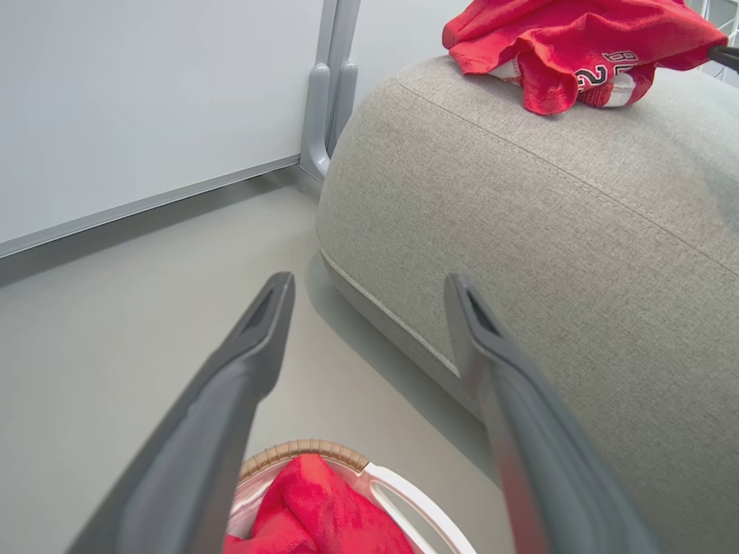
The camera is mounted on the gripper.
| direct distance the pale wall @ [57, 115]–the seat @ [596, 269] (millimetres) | 527 |
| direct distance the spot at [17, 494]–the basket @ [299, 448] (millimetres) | 280 |
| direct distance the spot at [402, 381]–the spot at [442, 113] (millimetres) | 332 |
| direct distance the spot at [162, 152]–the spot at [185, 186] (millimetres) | 69 |
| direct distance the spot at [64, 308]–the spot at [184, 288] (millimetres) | 141 |
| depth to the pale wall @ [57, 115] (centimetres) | 36.6 |
